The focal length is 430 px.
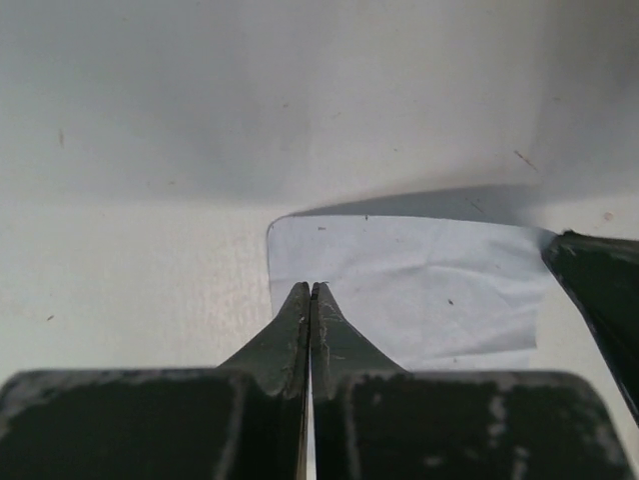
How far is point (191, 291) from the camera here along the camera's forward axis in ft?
0.607

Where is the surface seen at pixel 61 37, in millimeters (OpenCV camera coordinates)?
(-87, -68, 142)

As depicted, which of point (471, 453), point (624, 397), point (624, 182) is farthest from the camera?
point (624, 182)

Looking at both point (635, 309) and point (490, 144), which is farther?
point (490, 144)

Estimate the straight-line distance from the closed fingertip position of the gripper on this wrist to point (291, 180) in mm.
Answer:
50

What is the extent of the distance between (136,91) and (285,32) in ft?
0.188

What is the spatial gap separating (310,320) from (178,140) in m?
0.092

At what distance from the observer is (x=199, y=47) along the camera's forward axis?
15.0 cm

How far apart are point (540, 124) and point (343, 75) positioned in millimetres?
88

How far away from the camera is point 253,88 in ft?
0.520

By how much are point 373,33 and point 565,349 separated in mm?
194

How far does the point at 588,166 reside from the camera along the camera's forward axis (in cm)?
19.4

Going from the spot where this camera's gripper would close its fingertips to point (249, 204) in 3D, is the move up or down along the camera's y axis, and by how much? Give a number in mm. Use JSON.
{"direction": "up", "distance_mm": 33}

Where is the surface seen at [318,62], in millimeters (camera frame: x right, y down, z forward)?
(-1, -66, 159)

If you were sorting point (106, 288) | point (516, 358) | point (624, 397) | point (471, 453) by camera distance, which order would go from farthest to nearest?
1. point (516, 358)
2. point (106, 288)
3. point (624, 397)
4. point (471, 453)

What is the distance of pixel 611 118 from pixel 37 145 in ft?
0.765

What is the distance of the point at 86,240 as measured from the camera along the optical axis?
16.9cm

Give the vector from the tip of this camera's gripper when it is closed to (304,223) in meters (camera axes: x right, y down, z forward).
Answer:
(-0.004, -0.025, 0.033)

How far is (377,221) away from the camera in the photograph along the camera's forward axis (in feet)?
0.614

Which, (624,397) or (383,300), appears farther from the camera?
(383,300)

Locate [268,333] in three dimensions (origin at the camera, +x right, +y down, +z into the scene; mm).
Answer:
(-12, 22, 99)

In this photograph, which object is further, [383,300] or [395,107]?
[383,300]

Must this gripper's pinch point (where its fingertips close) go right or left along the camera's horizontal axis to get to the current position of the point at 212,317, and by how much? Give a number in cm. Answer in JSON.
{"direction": "left", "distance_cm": 4.5}

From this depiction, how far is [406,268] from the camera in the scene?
0.199 meters

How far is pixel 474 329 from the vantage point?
21.9 cm

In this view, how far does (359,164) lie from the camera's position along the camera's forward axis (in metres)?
0.176

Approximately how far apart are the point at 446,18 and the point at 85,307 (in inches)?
7.30
